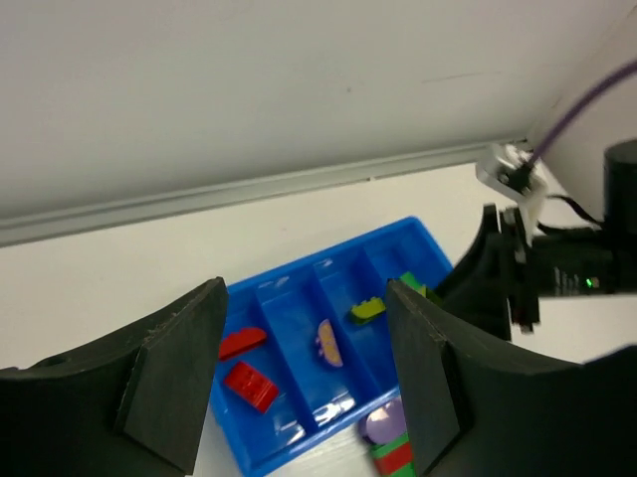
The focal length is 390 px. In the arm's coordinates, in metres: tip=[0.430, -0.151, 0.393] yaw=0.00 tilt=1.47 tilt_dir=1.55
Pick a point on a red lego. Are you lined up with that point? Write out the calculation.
Red lego: pixel (244, 380)
Going straight down, the gripper lands at: (257, 432)
Gap right in the picture ≈ -0.021 m
Gap up in the picture ≈ 0.050 m
Picture right, in the arm's axes = (cos(yaw), sin(yaw)) = (cos(0.00), sin(0.00)) = (1.000, 0.000)
Picture up, in the arm's axes = (-sin(yaw), cos(yaw)) = (0.000, 1.000)
Move = gap right × picture right + gap up × picture up = -0.021 × (1.000, 0.000) + 0.050 × (0.000, 1.000) = (-0.021, 0.050) m
Goal = tip + move = (0.430, -0.151) + (-0.021, 0.050) = (0.409, -0.101) m
Length of the move = √((-0.021)² + 0.050²) = 0.054 m
Lined up (within 0.02 m)? 0.054 ≥ 0.02, so no
